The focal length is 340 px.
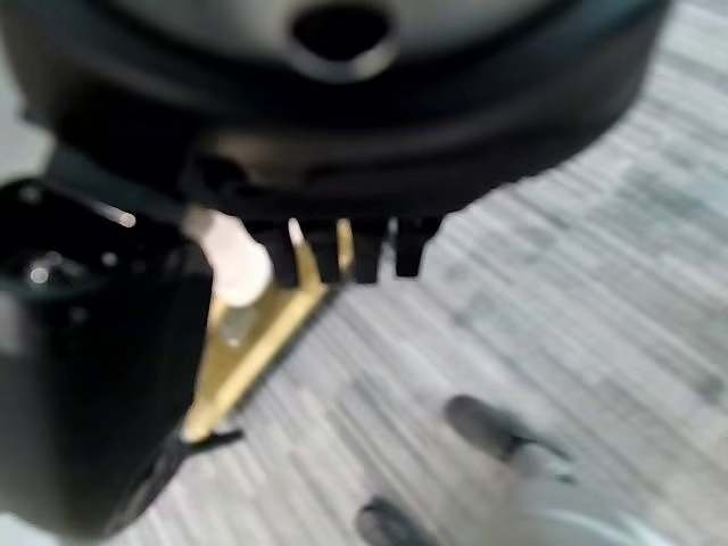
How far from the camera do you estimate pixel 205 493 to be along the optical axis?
756mm

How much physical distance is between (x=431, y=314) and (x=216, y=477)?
60.1cm

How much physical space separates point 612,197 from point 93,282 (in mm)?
620

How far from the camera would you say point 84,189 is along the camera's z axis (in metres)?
0.065

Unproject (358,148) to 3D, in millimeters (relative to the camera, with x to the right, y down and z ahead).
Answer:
(-1, -20, 50)

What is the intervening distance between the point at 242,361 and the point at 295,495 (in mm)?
282

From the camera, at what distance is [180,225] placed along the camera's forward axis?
0.249 feet

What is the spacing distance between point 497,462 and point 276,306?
1.439 feet

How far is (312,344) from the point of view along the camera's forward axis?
0.686 meters

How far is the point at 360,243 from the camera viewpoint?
0.131m

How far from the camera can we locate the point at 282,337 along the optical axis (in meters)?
0.635

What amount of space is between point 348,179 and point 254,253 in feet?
1.164

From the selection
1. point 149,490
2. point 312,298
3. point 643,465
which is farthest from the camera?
point 312,298

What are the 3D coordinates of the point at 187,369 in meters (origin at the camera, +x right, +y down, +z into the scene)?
(-0.045, 0.022, 0.087)

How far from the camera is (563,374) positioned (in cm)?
49.0

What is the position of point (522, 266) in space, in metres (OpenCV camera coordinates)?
(0.252, -0.025, 0.537)

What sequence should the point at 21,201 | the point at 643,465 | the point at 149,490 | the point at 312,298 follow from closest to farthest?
the point at 21,201 < the point at 149,490 < the point at 643,465 < the point at 312,298

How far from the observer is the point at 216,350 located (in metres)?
0.672

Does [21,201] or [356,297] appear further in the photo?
[356,297]

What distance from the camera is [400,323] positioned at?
0.612m

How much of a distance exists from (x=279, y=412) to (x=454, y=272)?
1.479 feet

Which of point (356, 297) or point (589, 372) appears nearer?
point (589, 372)

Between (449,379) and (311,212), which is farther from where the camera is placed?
(449,379)
